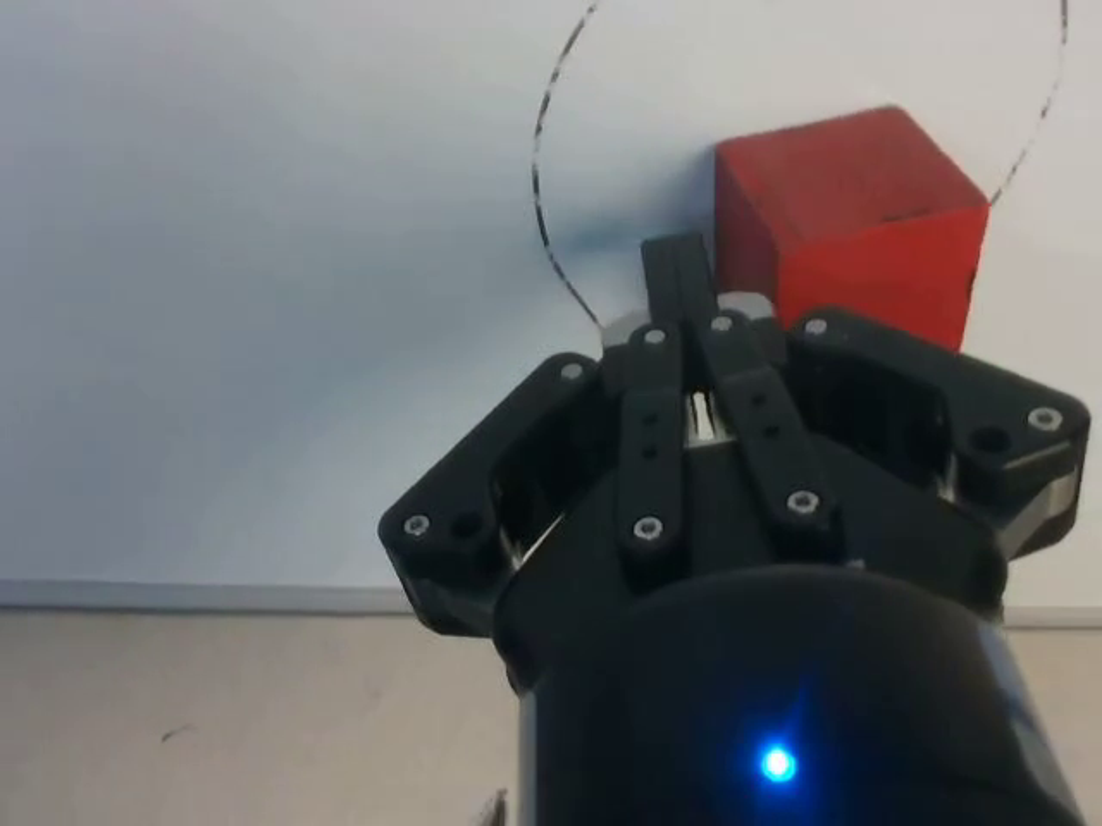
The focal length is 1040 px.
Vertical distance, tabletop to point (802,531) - 0.16m
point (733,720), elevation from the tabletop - 0.19m
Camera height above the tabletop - 0.24m
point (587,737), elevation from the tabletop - 0.18m
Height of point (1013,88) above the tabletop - 0.00m
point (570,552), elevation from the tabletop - 0.15m
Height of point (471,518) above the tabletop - 0.13m
